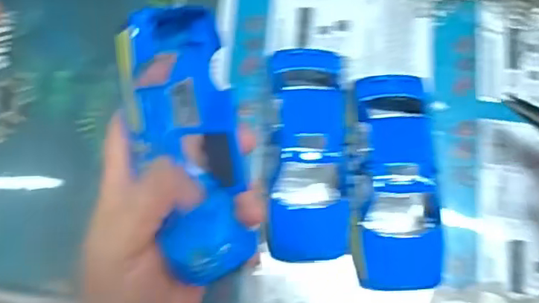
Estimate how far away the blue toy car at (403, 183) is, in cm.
33.2
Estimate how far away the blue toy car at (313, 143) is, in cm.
33.5
